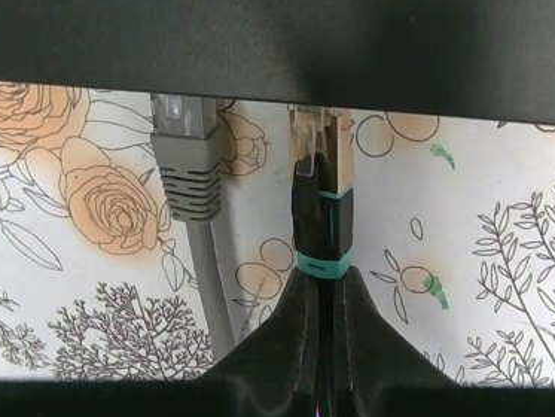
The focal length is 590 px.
Question: Distance from pixel (232, 356) to pixel (395, 279)? I need it in cm. Digits only.
Answer: 7

Question: Depth of pixel (27, 355) from the viewer? I need it in cm. Digits only.
Answer: 19

Question: If you measured from the camera, would pixel (398, 231) or pixel (191, 8) be closer?
Answer: pixel (191, 8)

Question: Is pixel (232, 356) less than 7 centimeters from the camera?
Answer: no

Question: Is it pixel (45, 72) or pixel (395, 279) that's farther from the camera?
Answer: pixel (395, 279)

Question: How far back from the lens is pixel (417, 54)? I need it in cm. Digits only.
Answer: 10

